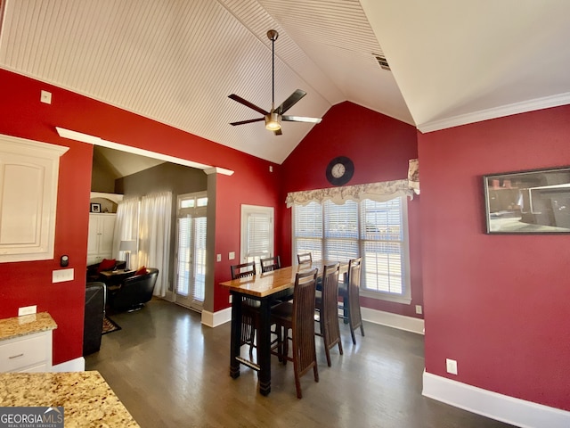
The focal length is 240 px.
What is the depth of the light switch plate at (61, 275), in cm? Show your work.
Opposite edges: (52, 277), (74, 274)
Actual span ≈ 23.0 cm
Span in the image = √((74 − 52)² + (277 − 274)²) = 22 px
Depth = focal length × actual span / span in the image = 240 × 23.0 / 22 = 250.9 cm
